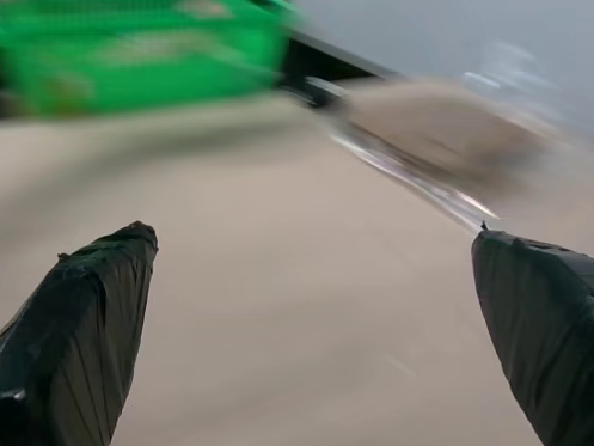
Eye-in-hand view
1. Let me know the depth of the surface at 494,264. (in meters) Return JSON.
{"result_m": 0.094}
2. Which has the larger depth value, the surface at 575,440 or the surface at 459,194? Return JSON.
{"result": "surface at 459,194"}
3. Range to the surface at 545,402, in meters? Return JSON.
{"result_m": 0.077}
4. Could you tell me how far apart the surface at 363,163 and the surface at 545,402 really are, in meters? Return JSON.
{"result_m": 0.471}
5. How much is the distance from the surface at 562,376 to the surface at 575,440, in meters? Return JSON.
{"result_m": 0.009}
